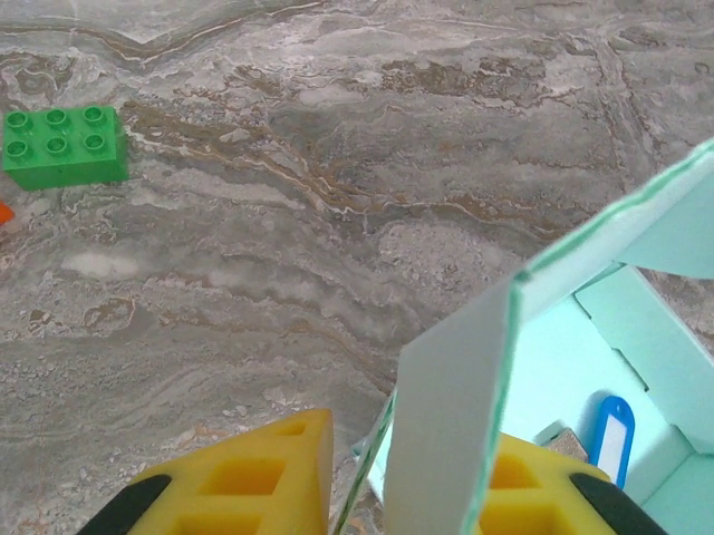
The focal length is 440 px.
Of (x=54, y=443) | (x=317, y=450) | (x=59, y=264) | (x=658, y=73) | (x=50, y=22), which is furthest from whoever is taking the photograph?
(x=658, y=73)

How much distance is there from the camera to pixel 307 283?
222mm

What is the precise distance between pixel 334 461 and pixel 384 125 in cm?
18.9

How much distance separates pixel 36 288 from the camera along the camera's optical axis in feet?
0.652

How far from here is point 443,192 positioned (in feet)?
0.836

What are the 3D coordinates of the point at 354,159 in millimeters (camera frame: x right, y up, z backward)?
(-5, 62, -252)

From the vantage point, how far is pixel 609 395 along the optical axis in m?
0.225

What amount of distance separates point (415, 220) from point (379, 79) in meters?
0.100

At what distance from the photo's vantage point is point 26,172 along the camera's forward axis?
0.201 metres

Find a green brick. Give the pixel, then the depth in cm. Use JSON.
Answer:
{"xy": [60, 145], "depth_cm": 20.5}

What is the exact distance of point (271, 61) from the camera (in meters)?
0.268

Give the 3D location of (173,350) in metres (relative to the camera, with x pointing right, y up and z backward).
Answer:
(-0.086, -0.038, -0.199)

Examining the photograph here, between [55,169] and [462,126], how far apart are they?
0.734ft

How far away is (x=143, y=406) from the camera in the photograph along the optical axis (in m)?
0.189

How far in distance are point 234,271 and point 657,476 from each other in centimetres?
23.3

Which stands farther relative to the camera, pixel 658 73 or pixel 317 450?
pixel 658 73

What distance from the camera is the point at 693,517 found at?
0.625 ft

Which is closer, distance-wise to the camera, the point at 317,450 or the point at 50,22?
the point at 317,450
